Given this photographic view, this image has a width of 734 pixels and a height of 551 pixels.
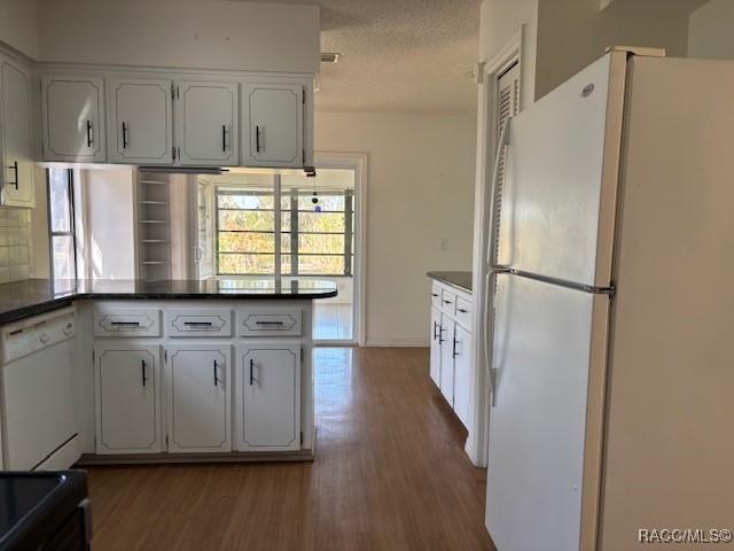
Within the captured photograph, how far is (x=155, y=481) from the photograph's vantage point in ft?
8.07

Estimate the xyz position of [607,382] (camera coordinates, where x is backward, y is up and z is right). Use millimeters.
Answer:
(-1188, -268, 600)

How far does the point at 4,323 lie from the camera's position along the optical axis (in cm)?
195

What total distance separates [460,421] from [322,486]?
1193mm

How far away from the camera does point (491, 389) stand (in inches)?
72.7

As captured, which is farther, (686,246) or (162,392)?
(162,392)

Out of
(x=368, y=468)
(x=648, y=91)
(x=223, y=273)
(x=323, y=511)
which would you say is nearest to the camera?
(x=648, y=91)

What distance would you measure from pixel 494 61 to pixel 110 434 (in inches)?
113

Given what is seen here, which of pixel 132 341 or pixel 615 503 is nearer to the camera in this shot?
pixel 615 503

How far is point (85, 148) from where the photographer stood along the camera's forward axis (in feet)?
9.20

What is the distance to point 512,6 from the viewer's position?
7.46ft

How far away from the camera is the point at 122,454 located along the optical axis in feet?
8.52

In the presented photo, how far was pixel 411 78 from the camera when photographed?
13.1 feet

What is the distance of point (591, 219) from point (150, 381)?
232 cm

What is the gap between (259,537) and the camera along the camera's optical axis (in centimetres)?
201

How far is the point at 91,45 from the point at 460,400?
10.2ft

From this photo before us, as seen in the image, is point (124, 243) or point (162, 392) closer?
point (162, 392)

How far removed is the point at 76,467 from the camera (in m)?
2.51

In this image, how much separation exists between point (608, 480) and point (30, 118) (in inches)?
131

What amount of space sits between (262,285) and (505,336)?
1.62 metres

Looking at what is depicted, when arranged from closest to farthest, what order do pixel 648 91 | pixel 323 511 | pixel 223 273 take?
1. pixel 648 91
2. pixel 323 511
3. pixel 223 273

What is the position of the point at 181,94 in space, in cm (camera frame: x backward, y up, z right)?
(-282, 107, -110)

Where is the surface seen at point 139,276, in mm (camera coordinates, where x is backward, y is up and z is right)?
(-4738, -6, -2268)
